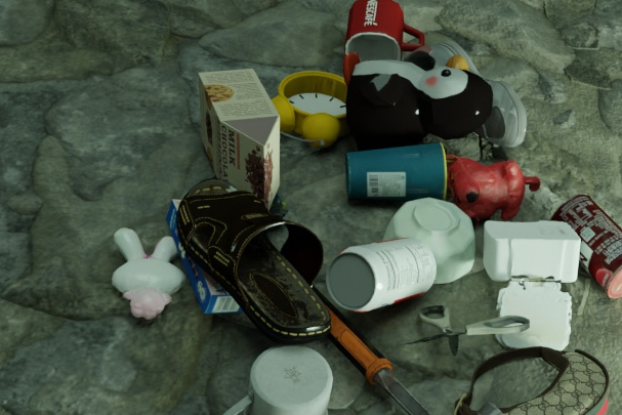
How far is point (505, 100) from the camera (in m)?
1.268
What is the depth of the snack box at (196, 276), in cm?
105.7
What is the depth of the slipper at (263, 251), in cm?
99.2
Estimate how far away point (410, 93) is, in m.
1.153
